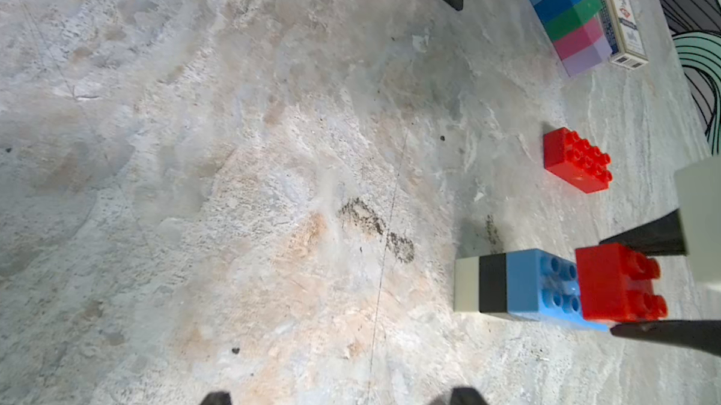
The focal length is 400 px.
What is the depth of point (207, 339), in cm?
17.3
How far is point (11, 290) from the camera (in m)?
0.14
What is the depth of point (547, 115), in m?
0.37
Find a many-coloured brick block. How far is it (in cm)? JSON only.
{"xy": [617, 272], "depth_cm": 20.2}
